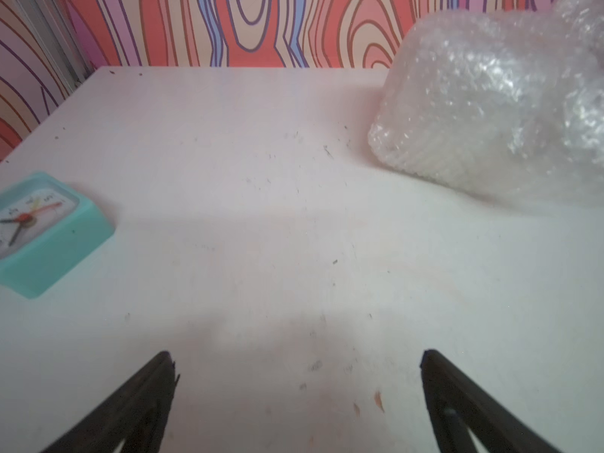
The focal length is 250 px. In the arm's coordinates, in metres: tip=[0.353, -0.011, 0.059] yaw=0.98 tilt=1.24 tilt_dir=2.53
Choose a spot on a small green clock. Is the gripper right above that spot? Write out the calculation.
Small green clock: at (22, 231)
Spot straight below the gripper: (291, 396)
Offset right in the image ≈ -0.165 m
Offset up in the image ≈ 0.075 m
Image right, in the arm's axes = (cos(yaw), sin(yaw)) = (cos(0.98), sin(0.98)) = (0.557, 0.830)
Image up, in the arm's axes = (-sin(yaw), cos(yaw)) = (-0.830, 0.557)
Move = offset right × image right + offset up × image up = -0.165 × (0.557, 0.830) + 0.075 × (-0.830, 0.557) = (-0.154, -0.095) m
Target = tip + move = (0.353, -0.011) + (-0.154, -0.095) = (0.199, -0.106) m
Distance to move = √((-0.154)² + (-0.095)²) = 0.181 m
Lined up (within 0.02 m)? 0.181 ≥ 0.02, so no
